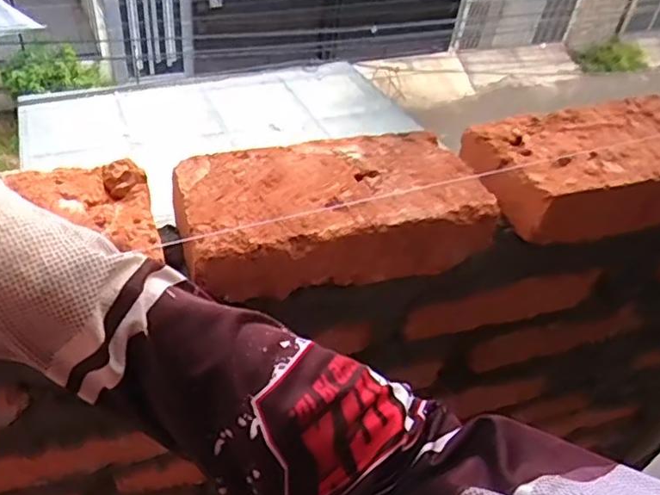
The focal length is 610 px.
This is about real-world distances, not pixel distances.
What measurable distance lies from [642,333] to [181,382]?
1.790 feet

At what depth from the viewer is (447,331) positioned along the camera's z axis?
513 mm

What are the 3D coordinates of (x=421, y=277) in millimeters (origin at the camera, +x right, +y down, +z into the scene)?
(63, 21, 431)

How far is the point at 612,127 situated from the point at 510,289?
155mm

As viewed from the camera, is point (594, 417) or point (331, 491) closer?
point (331, 491)

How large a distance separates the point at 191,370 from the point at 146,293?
0.039 meters

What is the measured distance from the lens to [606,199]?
1.465 feet

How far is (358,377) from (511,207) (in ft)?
0.677

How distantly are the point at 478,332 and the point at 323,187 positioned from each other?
0.705ft

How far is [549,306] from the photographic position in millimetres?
534

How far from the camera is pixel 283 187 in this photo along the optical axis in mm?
400

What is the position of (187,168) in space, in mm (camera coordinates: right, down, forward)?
(-95, -52, 399)

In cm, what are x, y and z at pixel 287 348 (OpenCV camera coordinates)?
(-2.1, 4.9, 29.7)

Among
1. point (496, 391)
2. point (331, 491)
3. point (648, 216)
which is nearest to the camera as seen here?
point (331, 491)

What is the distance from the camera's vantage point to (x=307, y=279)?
0.387 metres

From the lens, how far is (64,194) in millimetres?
361

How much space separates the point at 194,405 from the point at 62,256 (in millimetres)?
88

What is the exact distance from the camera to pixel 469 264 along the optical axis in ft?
1.487

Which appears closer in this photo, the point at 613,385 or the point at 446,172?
the point at 446,172

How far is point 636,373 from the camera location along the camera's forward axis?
717 mm

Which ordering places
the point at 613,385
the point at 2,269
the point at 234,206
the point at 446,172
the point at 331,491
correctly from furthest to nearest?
the point at 613,385 > the point at 446,172 > the point at 234,206 > the point at 331,491 > the point at 2,269

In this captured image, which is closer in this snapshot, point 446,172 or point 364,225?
point 364,225

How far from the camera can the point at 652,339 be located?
677 mm
